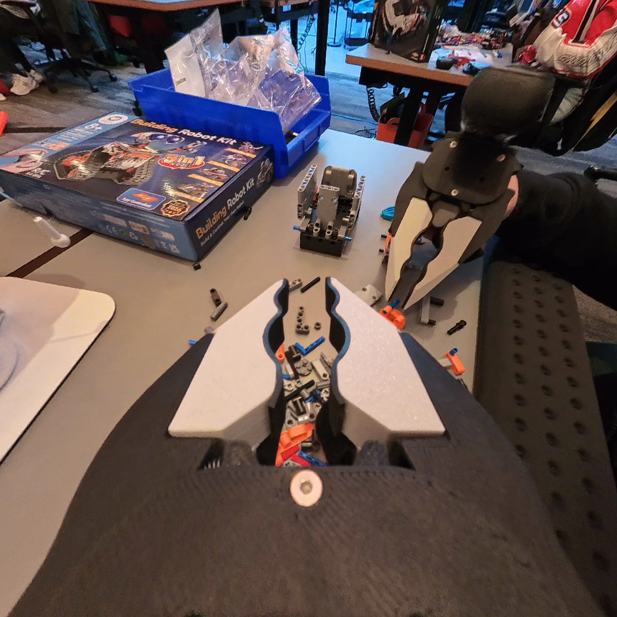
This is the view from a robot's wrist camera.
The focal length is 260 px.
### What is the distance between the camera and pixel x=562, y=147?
It's about 1436mm away.

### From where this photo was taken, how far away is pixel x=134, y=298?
About 293mm.

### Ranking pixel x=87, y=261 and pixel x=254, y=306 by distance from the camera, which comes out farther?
My answer is pixel x=87, y=261.

